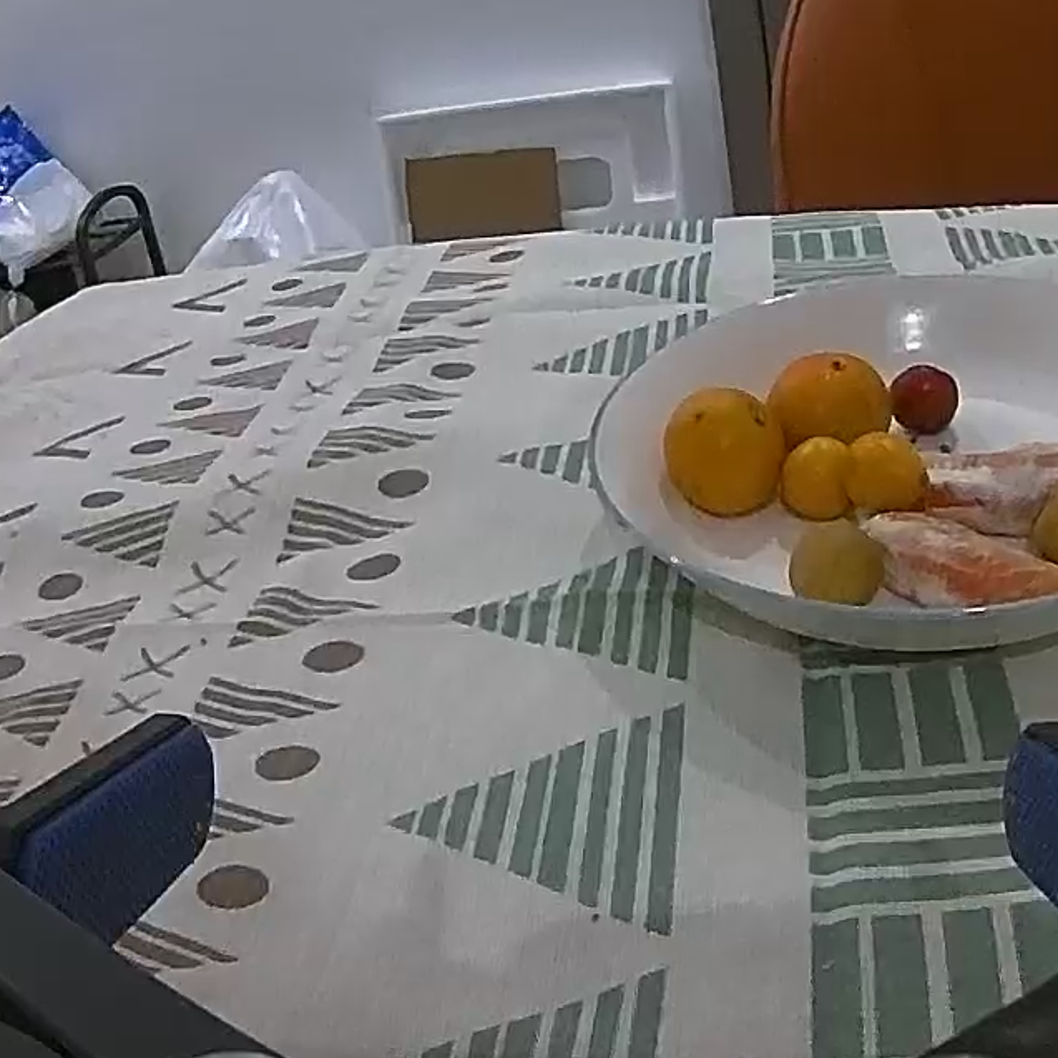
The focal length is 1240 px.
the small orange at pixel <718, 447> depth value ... 38 centimeters
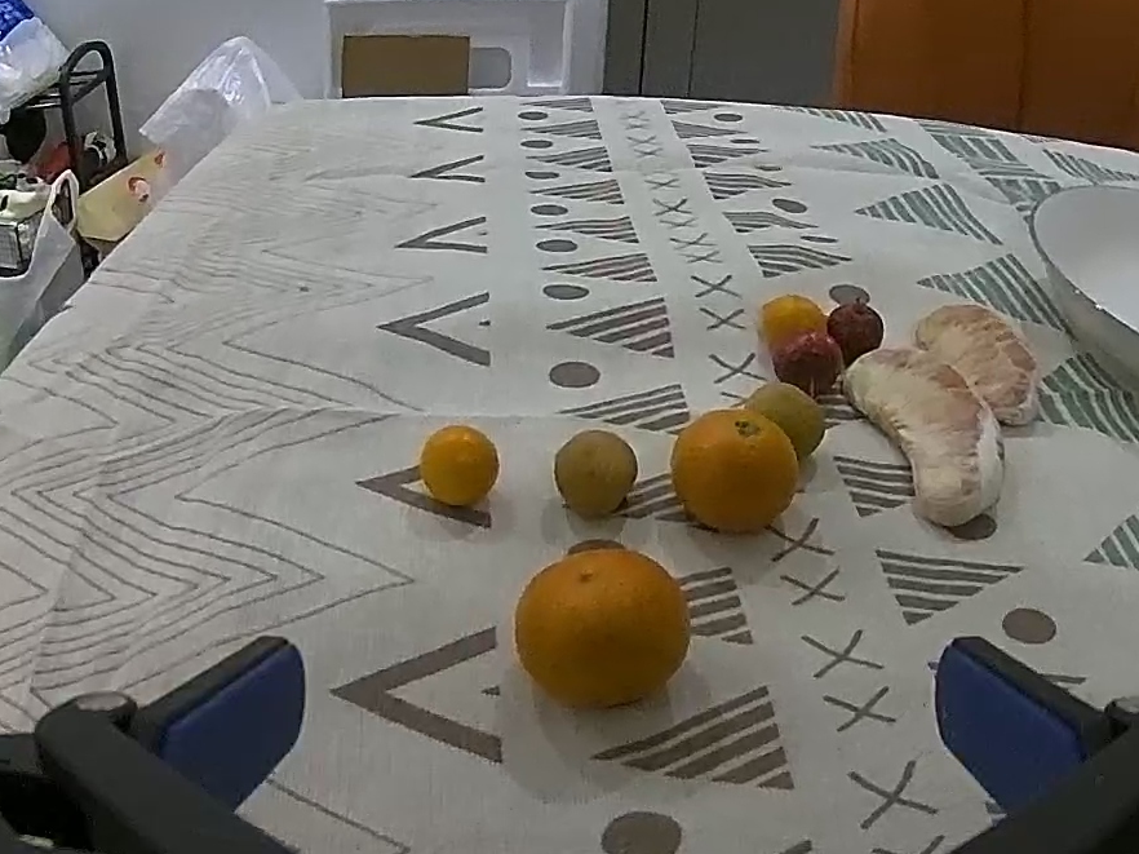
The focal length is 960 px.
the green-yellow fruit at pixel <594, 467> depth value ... 29 centimeters
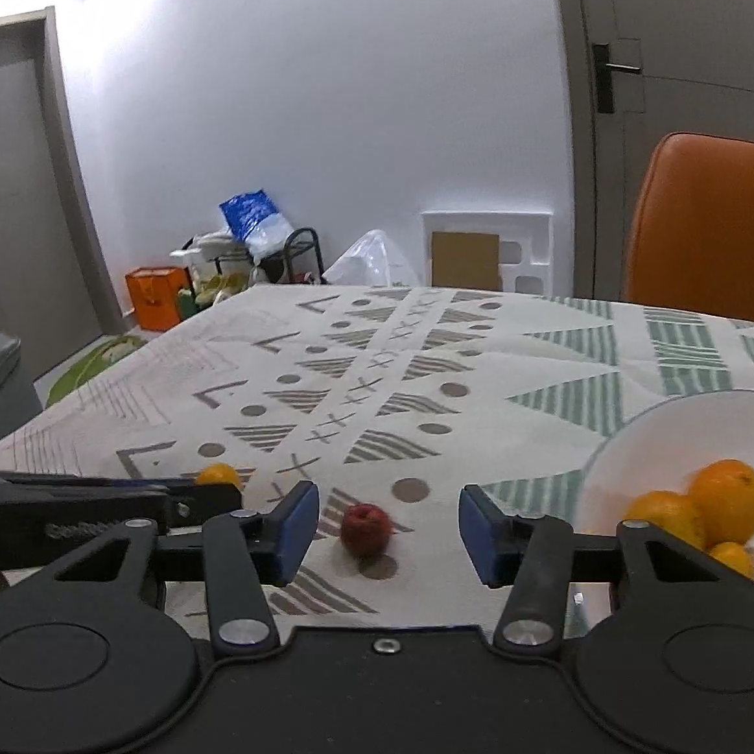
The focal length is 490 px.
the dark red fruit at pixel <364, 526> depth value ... 21 centimeters
